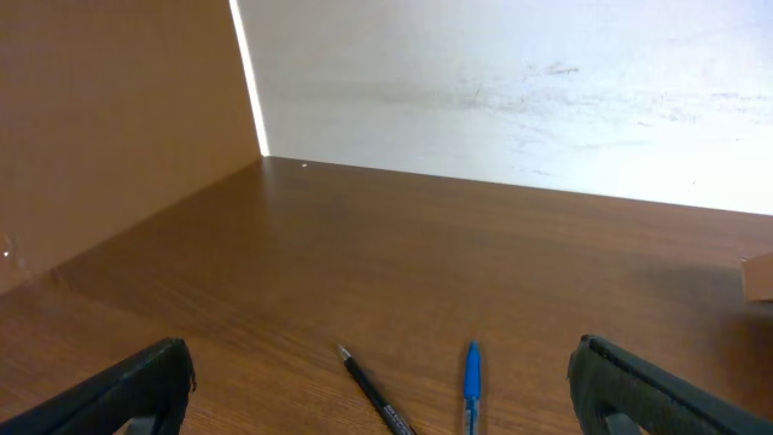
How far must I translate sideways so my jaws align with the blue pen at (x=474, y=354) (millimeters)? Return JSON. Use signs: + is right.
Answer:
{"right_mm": 68}
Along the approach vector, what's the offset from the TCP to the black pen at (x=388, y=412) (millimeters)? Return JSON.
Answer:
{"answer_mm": 114}
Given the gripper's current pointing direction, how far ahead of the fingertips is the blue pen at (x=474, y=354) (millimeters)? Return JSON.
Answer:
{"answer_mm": 158}
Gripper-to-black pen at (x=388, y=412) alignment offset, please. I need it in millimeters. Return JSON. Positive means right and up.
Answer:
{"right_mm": 1, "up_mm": -169}
